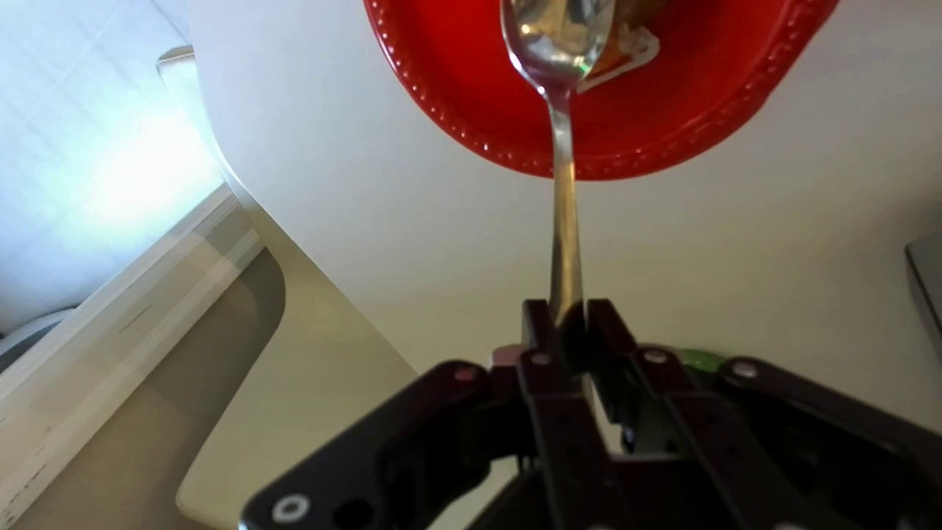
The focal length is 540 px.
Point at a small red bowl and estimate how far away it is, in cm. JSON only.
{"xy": [659, 112], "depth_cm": 20.1}
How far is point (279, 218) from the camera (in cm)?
35.1
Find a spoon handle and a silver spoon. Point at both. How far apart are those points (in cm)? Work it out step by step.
Spoon handle: at (567, 262), depth ≈ 16.2 cm
Silver spoon: at (554, 30), depth ≈ 16.7 cm
Difference across the image ≈ 7.2 cm
Depth difference = 16.7 − 16.2 = 0.5 cm
Straight-line distance = √(difference across the image² + depth difference²) = √(7.2² + 0.5²) = 7.2 cm
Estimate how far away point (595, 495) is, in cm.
7.6
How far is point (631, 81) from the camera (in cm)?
21.5
